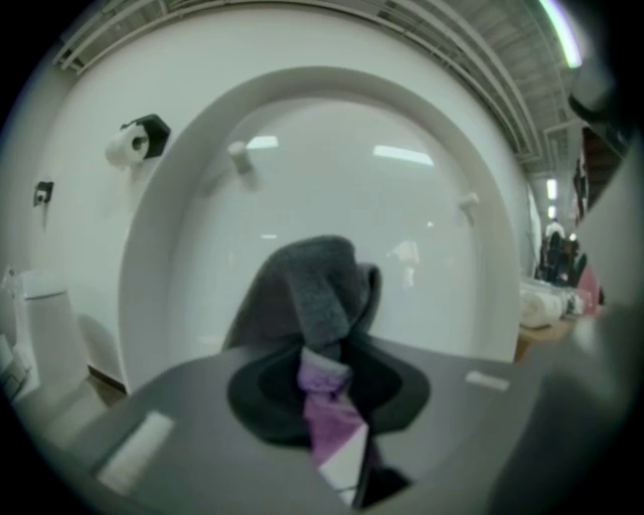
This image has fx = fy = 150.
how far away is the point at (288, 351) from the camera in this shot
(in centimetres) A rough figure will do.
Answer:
7 cm
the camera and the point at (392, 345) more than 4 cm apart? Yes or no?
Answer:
yes
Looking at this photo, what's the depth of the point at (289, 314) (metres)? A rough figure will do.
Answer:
0.10 m
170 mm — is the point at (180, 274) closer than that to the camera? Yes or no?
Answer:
yes
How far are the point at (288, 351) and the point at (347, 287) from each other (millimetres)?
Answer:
57 mm
